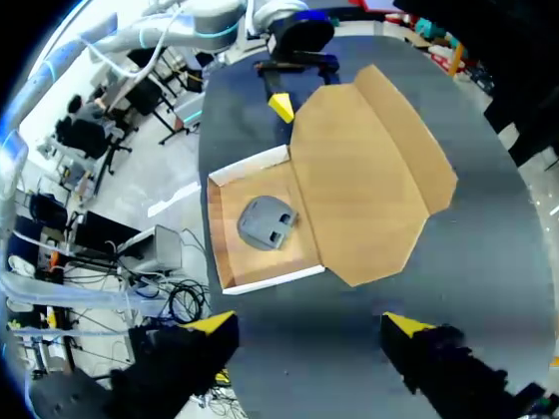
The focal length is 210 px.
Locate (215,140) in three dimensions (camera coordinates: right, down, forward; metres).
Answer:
(-0.147, -0.158, 0.441)

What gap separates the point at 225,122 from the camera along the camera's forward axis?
456mm

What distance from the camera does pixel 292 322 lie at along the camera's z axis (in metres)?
0.265

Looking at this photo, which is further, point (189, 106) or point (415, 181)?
point (189, 106)

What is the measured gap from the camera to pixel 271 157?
13.48 inches

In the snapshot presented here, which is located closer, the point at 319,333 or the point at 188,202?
the point at 319,333

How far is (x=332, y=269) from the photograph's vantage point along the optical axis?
22.6 centimetres

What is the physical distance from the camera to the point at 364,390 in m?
0.197

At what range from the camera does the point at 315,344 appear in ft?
0.803

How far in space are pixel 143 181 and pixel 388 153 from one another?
211.8 centimetres

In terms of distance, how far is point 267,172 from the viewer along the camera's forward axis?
1.196ft

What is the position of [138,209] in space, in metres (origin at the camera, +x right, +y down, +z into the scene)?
(-1.294, -0.041, 1.594)

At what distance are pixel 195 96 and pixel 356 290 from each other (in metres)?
1.745

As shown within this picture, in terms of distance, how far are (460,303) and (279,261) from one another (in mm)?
294

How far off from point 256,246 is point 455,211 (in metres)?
0.334

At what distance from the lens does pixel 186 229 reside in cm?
119.4

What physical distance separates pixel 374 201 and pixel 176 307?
1.205 m

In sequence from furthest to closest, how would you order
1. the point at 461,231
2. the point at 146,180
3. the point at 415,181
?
the point at 146,180 > the point at 461,231 > the point at 415,181

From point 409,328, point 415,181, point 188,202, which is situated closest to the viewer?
point 409,328

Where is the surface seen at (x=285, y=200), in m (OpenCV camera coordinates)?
(0.010, -0.015, 0.335)

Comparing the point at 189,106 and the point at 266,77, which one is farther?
the point at 189,106

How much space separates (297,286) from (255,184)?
0.186 meters

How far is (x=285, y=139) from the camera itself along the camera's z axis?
0.385 metres
